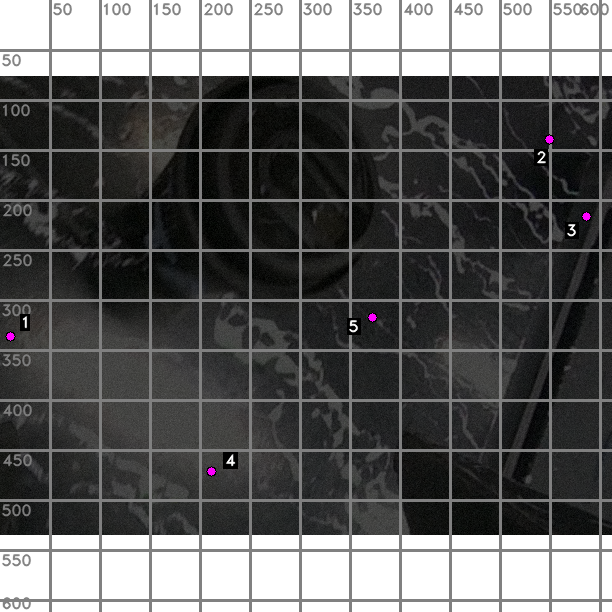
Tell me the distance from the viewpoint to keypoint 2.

49.3 cm

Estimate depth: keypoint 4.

32.5 cm

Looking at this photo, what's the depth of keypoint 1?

27.9 cm

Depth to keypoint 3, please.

50.9 cm

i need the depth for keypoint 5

39.2 cm

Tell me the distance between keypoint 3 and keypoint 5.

21.5 cm

